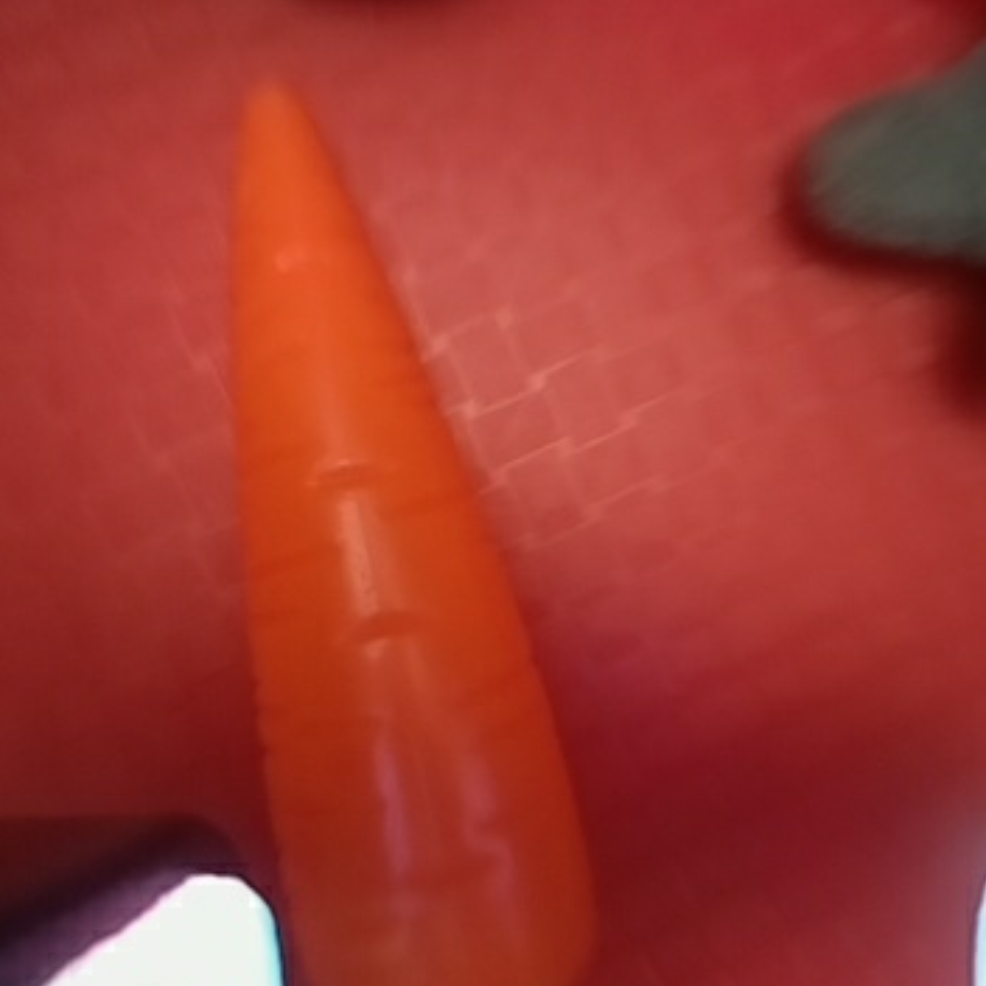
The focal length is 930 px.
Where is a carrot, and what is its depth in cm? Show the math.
Location: (385, 668)
Edge pixels: (253, 672), (524, 628)
Apparent size = sqrt((524 - 253)^2 + (672 - 628)^2) = 275 px
True size: about 2.5 cm
Depth = focal length * true size / apparent size = 930 * 2.5 / 275 = 8.5 cm
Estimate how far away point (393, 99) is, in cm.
10.6
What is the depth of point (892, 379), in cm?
12.0
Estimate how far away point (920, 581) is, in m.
0.12
